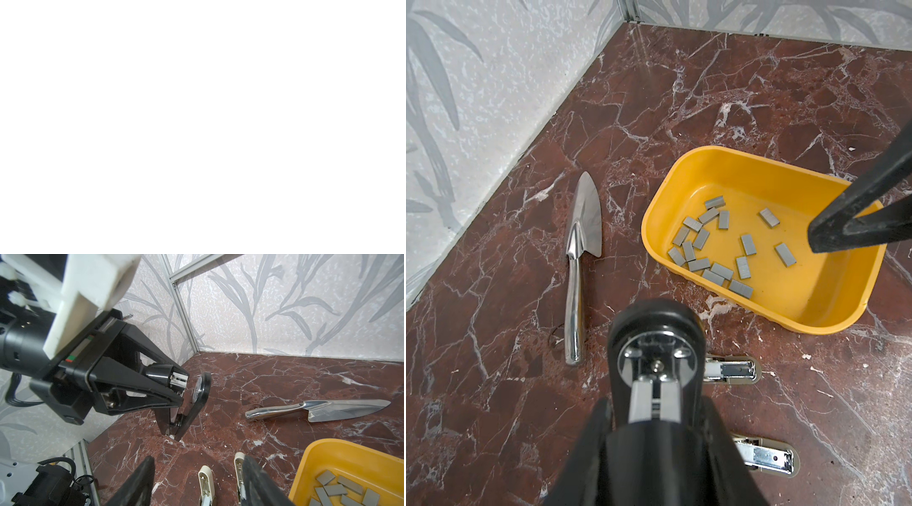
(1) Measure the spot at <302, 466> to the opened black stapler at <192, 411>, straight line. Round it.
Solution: roughly 8 inches
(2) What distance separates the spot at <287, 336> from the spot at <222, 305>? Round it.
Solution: roughly 12 inches
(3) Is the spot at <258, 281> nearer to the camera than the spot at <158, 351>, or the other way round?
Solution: the spot at <158, 351>
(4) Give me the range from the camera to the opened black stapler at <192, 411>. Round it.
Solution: roughly 6 inches
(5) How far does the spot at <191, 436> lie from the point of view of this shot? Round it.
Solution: roughly 17 inches
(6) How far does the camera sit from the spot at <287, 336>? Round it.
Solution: roughly 22 inches
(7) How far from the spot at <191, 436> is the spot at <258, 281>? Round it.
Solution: roughly 22 inches
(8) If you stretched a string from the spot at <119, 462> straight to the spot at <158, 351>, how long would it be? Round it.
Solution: roughly 17 inches
